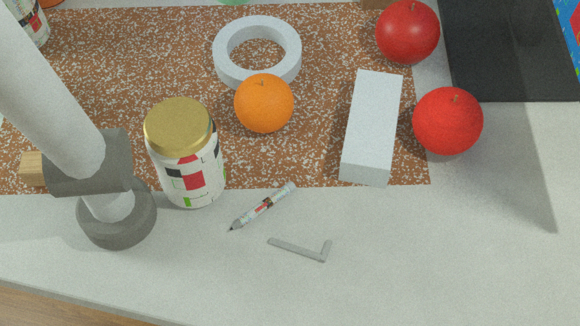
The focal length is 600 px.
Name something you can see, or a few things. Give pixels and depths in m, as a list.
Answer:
- block (371, 129): 0.657 m
- hex key (303, 250): 0.619 m
- jar (185, 151): 0.558 m

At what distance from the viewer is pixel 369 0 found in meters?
0.79

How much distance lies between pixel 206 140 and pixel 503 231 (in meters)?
0.33

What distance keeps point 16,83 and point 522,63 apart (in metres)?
0.60

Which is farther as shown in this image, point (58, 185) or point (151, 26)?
point (151, 26)

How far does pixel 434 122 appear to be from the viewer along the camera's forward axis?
636 mm

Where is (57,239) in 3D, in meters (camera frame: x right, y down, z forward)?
(-0.249, 0.081, 0.636)

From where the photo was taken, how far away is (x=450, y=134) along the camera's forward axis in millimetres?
633

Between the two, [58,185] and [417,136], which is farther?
[417,136]

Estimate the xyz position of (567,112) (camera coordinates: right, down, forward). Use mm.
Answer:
(333, -60, 715)

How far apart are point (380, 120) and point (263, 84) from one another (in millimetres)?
137

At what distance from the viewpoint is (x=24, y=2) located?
28.35 inches

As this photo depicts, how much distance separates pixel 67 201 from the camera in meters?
0.66

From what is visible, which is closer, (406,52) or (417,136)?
(417,136)

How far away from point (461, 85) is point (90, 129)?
17.70 inches

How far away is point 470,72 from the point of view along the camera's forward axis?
2.418 ft

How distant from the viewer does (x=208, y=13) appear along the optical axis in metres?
0.81

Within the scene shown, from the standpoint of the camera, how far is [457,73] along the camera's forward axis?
2.417 feet
